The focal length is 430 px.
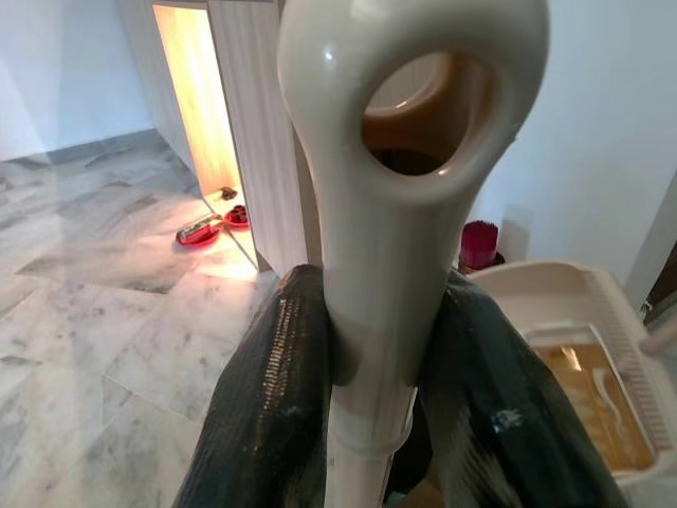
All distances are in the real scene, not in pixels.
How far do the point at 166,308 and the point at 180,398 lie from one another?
354 mm

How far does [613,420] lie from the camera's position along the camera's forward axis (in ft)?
1.58

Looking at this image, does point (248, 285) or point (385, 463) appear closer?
point (385, 463)

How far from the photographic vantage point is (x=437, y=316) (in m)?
0.08

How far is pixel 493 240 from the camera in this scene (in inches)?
37.78

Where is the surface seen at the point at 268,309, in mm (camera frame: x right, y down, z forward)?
(-14, 10, 79)

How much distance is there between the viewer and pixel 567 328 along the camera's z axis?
0.53m

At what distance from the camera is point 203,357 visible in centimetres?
111.1

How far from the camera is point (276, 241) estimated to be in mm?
1128

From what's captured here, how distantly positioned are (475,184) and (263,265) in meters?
1.37

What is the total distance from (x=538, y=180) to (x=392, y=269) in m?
0.94

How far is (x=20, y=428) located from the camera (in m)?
0.97

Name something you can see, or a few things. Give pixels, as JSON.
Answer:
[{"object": "broom handle", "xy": [397, 201]}]

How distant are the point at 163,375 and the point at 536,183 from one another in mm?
979

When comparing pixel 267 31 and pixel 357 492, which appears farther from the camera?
pixel 267 31

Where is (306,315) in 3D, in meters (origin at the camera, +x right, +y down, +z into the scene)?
(-0.006, 0.011, 0.073)

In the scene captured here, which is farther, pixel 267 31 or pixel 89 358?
pixel 89 358

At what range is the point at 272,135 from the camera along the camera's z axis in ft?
2.94
